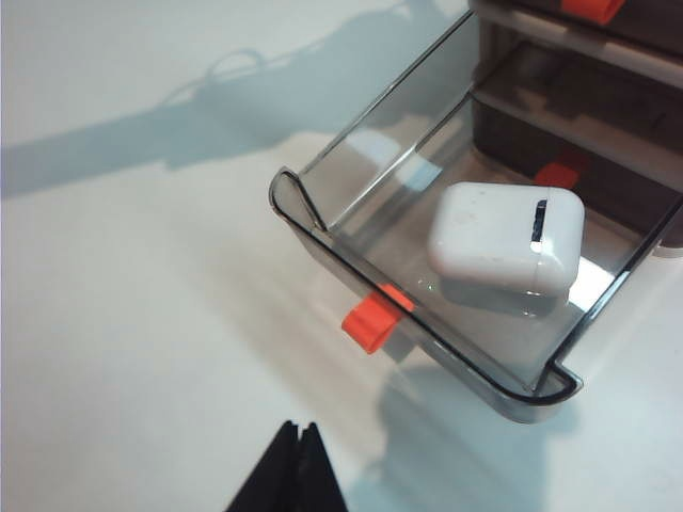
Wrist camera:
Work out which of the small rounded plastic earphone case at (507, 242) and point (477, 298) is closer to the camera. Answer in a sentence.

The nearer to the camera, of the small rounded plastic earphone case at (507, 242) and point (477, 298), is the small rounded plastic earphone case at (507, 242).

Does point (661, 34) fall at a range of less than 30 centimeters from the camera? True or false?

true

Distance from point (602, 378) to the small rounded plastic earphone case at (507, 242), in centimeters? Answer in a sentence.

The small rounded plastic earphone case at (507, 242) and point (602, 378) sit about 9.2 centimeters from each other.

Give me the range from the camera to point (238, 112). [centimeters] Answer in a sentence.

Relative to the camera, point (238, 112) sits at a depth of 37.0 centimeters.

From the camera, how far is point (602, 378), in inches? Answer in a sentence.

The camera sees point (602, 378) at a depth of 8.6 inches.

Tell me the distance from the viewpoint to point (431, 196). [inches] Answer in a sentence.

Point (431, 196) is at a depth of 11.4 inches.

